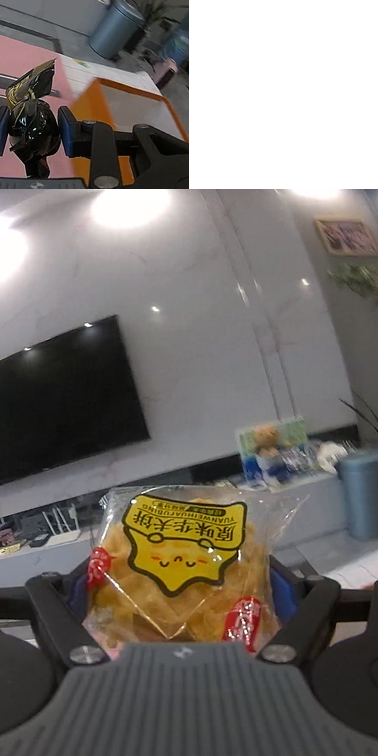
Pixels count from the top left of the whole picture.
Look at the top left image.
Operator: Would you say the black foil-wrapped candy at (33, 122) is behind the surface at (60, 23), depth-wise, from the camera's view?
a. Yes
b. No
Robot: b
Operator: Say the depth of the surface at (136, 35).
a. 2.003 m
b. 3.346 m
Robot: a
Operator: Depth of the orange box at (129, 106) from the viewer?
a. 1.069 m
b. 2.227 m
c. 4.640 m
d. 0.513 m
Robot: d
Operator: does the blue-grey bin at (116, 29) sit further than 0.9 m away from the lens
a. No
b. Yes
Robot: b
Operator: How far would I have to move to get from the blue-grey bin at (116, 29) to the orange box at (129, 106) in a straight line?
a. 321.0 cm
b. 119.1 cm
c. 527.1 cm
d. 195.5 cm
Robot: b
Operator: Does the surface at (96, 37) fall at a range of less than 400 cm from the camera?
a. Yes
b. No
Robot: a
